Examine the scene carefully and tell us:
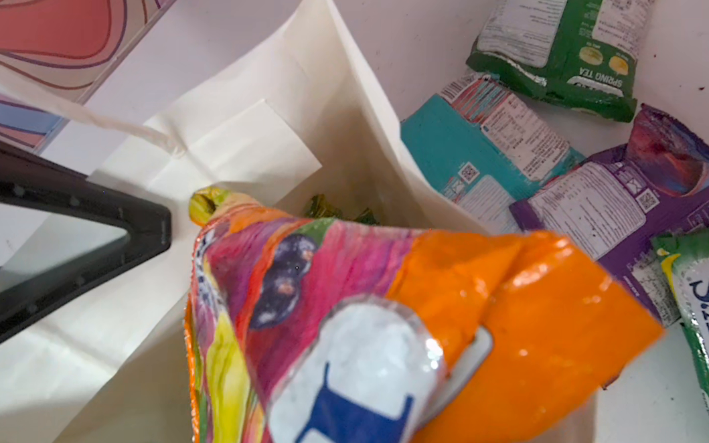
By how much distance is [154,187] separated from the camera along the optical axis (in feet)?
0.536

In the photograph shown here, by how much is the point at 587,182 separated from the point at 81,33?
1.773 ft

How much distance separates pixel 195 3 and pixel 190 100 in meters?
0.404

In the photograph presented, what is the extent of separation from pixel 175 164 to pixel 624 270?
0.966ft

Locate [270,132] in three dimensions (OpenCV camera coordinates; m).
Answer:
(-0.032, -0.031, 0.167)

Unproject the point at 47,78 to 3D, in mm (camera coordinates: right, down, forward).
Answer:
(-353, -153, 505)

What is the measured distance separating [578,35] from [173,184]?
13.75 inches

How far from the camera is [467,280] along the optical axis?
7.2 cm

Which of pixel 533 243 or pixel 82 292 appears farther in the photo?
pixel 82 292

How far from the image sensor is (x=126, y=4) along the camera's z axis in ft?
1.728

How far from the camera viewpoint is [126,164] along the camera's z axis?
157 mm

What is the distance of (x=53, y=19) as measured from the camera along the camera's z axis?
0.479 metres

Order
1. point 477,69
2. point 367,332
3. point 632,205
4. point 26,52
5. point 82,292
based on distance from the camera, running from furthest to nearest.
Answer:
point 26,52 → point 477,69 → point 632,205 → point 82,292 → point 367,332

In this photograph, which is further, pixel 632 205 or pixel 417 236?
pixel 632 205

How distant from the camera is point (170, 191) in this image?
0.166m

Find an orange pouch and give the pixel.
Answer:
(518,299)

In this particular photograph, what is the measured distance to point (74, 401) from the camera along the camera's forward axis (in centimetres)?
17.2

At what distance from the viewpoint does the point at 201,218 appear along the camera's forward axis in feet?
0.550
